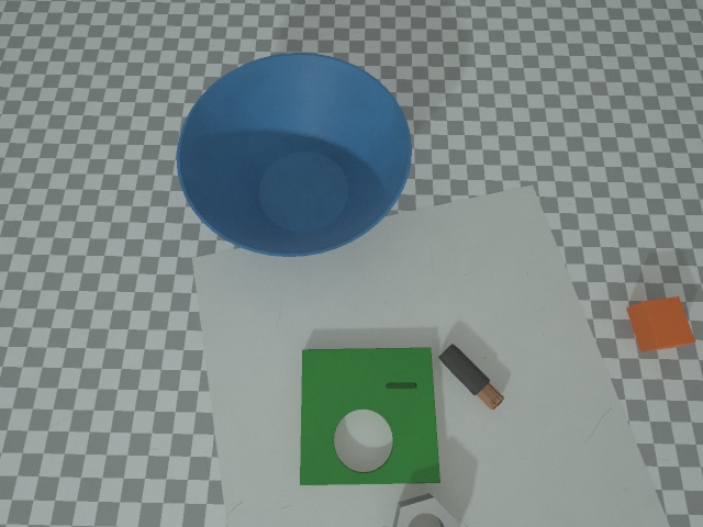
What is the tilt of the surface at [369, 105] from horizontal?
57 deg
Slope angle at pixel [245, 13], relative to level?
0 deg
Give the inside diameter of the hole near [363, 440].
1.6 inches
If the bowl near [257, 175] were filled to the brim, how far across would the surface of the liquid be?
6.3 inches
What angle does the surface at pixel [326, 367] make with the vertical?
90 deg
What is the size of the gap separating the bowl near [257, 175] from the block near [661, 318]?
7.6 inches
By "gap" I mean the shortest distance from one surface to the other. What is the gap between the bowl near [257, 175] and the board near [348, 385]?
2.9 inches
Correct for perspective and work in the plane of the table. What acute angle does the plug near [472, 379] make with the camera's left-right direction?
47 deg
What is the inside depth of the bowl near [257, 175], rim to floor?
2.6 inches
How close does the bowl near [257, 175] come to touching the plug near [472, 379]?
4.2 inches
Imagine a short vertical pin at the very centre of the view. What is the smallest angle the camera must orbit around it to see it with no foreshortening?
71 deg
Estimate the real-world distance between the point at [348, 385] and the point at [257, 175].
7.3 inches
